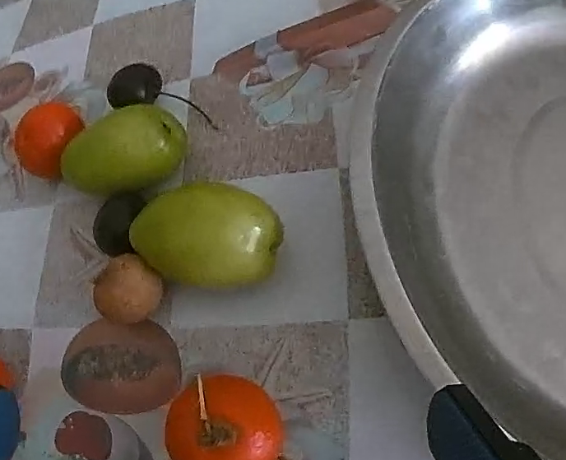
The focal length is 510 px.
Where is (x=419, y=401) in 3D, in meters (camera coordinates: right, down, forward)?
(0.046, 0.056, 0.157)

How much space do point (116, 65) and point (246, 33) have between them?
2.91 inches

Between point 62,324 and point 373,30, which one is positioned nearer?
point 62,324

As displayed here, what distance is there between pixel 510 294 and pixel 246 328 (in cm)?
9.6

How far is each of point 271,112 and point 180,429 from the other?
139mm

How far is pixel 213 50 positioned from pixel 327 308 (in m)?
0.144

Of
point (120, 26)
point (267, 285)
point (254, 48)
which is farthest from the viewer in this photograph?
point (120, 26)

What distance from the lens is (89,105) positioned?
0.247m

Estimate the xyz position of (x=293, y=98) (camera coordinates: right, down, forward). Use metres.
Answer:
(0.005, -0.058, 0.219)

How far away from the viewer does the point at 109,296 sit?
0.569 feet

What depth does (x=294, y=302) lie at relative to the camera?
18.1 cm

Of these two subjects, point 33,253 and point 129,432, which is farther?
point 33,253

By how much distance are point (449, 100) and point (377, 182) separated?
0.216 ft

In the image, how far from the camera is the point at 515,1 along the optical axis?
198mm

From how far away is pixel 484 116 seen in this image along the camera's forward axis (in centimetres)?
19.5

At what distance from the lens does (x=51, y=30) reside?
28.4cm

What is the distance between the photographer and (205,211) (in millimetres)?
166

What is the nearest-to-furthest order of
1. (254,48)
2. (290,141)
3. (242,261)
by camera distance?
(242,261) → (290,141) → (254,48)

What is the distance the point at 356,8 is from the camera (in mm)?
236

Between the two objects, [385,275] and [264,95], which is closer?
[385,275]

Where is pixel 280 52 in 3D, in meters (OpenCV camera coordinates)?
(0.000, -0.085, 0.231)

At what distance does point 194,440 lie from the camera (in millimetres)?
136

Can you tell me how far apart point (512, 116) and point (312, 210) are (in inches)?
3.73
